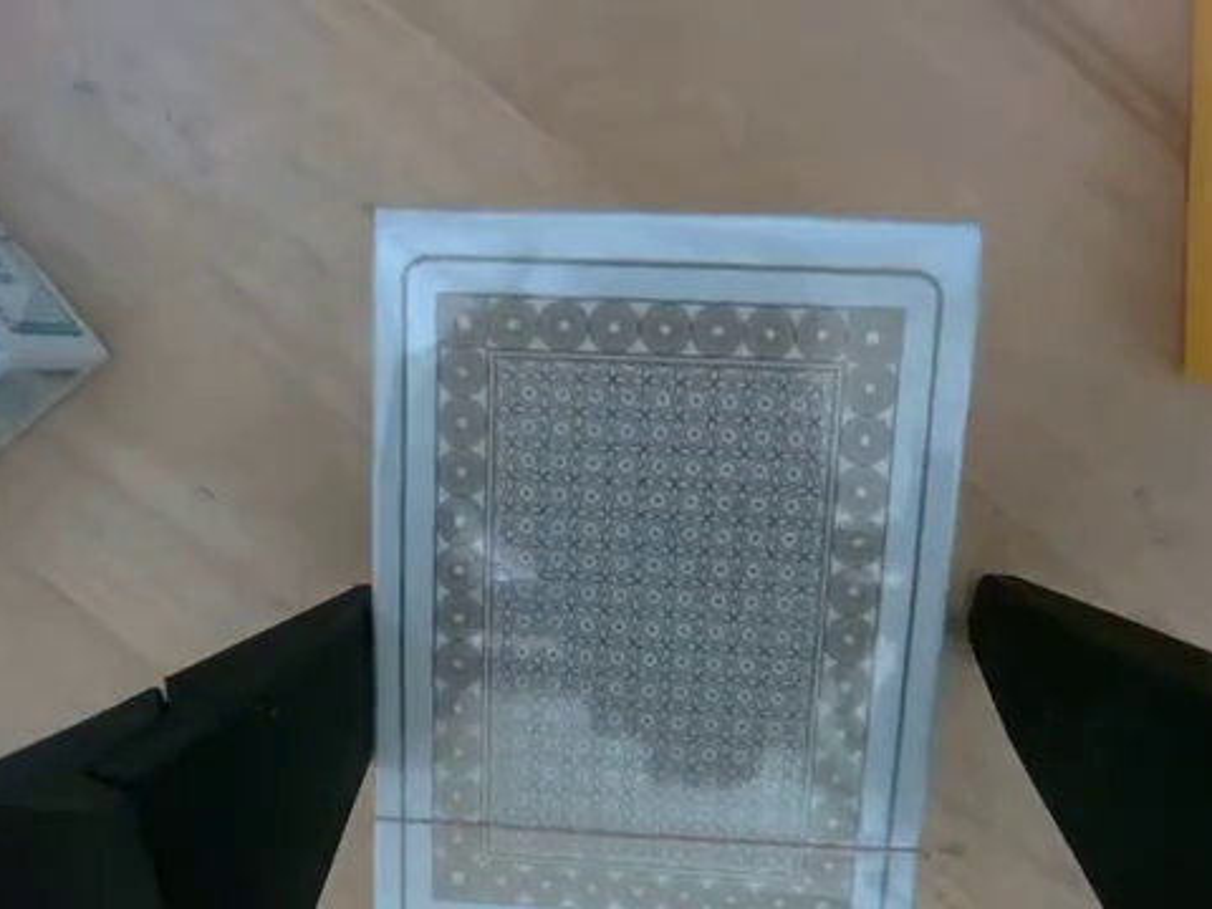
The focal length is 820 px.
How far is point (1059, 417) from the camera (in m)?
0.106
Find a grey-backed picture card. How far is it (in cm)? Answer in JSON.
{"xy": [675, 390], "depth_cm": 9.1}
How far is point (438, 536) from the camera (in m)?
0.094
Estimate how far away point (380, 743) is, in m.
0.098
